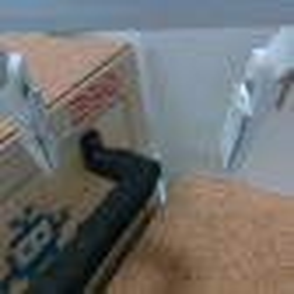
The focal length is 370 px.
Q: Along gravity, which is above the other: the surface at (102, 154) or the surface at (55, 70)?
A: The surface at (55, 70)
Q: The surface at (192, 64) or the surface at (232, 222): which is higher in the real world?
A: The surface at (192, 64)
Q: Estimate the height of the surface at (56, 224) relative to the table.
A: 4.1 inches
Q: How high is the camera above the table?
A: 13.8 inches
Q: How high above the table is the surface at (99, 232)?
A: 5.5 inches
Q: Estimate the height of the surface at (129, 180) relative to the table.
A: 5.7 inches
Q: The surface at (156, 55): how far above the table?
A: 6.4 inches
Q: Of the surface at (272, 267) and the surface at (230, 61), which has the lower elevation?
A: The surface at (272, 267)
